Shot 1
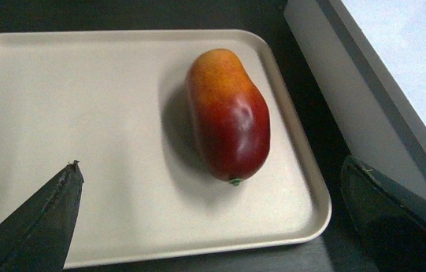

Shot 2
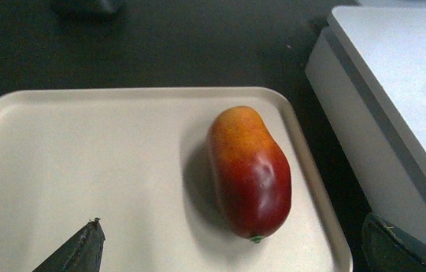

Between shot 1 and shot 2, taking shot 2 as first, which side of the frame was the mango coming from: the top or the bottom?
The bottom
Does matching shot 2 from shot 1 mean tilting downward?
No
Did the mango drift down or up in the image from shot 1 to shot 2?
Down
